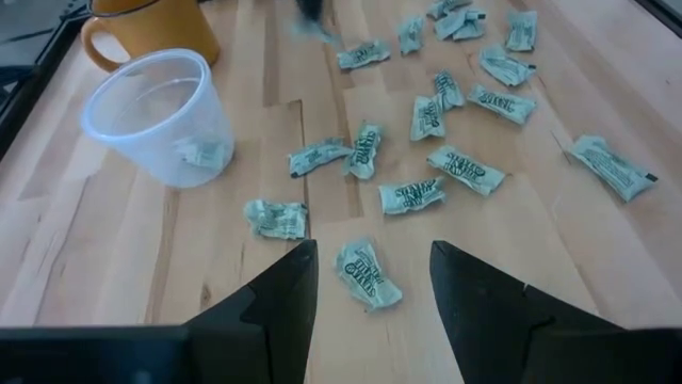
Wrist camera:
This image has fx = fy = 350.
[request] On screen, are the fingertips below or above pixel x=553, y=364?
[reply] Above.
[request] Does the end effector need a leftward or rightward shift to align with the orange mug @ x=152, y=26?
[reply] Left.
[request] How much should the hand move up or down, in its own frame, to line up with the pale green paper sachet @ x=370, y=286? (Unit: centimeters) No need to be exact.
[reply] 8 centimeters down.
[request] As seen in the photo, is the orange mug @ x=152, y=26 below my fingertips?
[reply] No.
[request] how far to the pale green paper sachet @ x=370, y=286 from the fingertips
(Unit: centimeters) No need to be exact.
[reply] Approximately 13 centimeters.
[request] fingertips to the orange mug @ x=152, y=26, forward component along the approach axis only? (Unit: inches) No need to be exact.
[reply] Approximately 12 inches.
